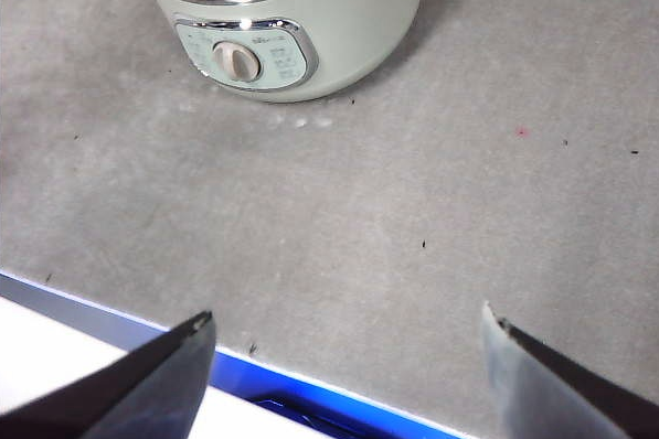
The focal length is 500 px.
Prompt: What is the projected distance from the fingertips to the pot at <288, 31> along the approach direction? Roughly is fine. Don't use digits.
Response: Three hundred three millimetres.

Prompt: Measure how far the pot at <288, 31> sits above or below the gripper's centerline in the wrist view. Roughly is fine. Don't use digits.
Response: Up seventy-five millimetres.

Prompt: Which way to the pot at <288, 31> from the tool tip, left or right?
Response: Left.

